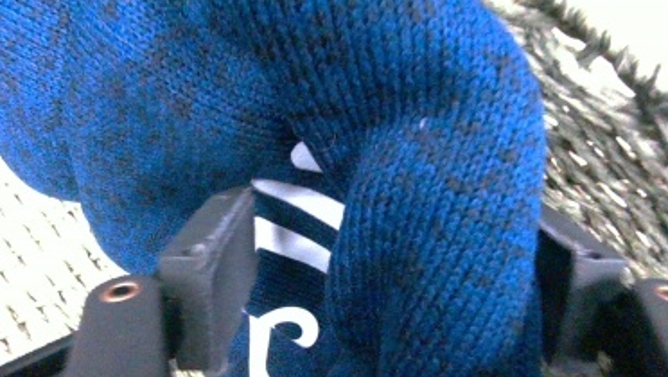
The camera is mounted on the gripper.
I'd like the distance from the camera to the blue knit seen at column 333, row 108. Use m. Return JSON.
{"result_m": 0.081}

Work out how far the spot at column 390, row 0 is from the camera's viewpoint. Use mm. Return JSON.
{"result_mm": 70}

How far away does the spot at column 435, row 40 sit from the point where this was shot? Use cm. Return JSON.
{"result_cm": 7.1}

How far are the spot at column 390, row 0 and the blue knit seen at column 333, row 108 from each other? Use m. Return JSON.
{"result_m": 0.023}

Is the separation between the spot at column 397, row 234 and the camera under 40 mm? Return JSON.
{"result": false}

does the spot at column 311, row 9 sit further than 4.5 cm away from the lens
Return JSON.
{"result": true}

